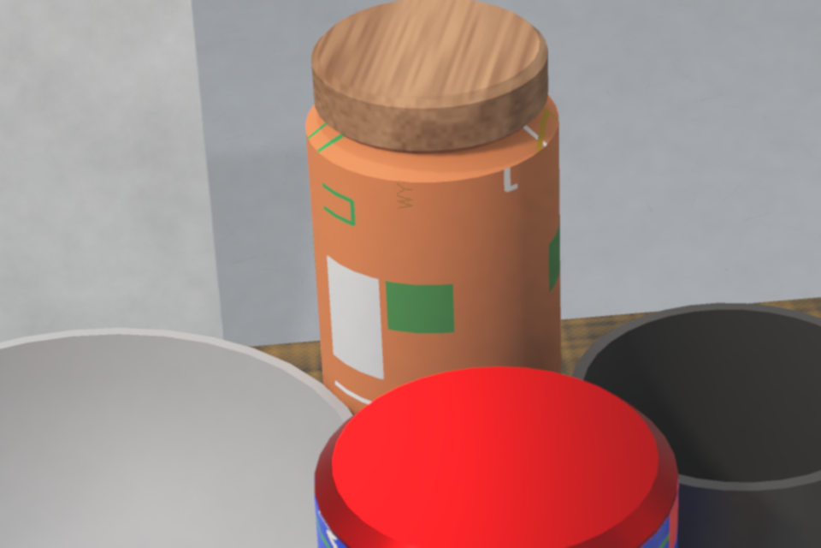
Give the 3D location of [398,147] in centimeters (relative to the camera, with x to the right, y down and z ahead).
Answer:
(-0.3, -2.9, 58.4)

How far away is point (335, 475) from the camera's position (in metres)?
0.509

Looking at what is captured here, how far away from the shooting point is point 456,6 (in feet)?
2.027

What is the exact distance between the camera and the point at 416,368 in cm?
61.2

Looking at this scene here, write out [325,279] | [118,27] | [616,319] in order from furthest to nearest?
[118,27], [616,319], [325,279]

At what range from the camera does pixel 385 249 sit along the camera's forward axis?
0.597m

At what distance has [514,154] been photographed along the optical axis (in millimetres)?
591

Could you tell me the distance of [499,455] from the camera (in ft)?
1.682

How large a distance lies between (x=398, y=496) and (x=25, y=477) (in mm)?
191

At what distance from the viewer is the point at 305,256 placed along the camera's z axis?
258.2cm

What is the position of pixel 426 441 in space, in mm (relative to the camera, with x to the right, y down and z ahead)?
(3, 34, 518)

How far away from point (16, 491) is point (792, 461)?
0.661 feet

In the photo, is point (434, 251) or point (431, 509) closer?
point (431, 509)

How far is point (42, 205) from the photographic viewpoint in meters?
1.846

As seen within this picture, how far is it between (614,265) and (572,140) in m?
0.264

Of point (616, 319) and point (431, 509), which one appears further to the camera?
point (616, 319)

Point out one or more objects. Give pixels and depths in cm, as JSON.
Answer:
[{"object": "jar", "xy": [433, 196], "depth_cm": 58.7}]
